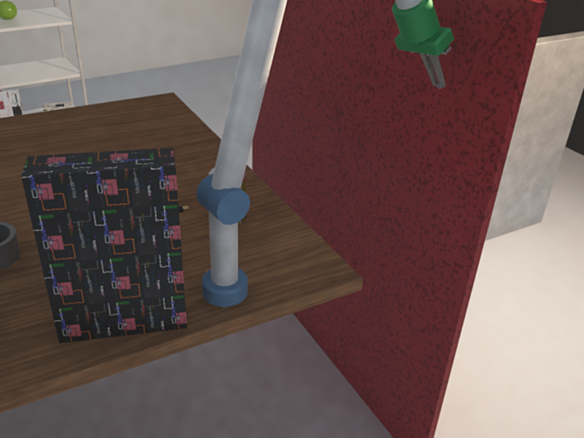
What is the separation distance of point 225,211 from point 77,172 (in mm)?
229

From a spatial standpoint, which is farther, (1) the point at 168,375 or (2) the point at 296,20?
(1) the point at 168,375

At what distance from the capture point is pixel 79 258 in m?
0.86

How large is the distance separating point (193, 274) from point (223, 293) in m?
0.11

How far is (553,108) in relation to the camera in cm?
234.8

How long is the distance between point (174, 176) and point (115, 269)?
17.7cm

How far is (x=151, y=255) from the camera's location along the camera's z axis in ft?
2.92

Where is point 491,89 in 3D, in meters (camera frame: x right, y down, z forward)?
(0.362, -0.235, 1.095)

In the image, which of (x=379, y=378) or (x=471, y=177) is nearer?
(x=471, y=177)

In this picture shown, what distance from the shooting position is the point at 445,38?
103.8 cm

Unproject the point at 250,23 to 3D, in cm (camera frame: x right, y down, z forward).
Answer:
(-5.7, -27.0, 83.6)

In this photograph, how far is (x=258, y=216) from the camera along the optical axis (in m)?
1.27

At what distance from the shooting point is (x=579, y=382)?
191.4 cm

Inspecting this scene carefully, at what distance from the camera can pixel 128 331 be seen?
0.96 metres

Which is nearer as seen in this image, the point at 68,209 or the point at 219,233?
the point at 68,209

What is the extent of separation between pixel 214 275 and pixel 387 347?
2.496 feet

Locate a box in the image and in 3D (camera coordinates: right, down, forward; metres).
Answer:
[108,241], at (-0.261, 0.032, 0.860)

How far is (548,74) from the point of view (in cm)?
223.1
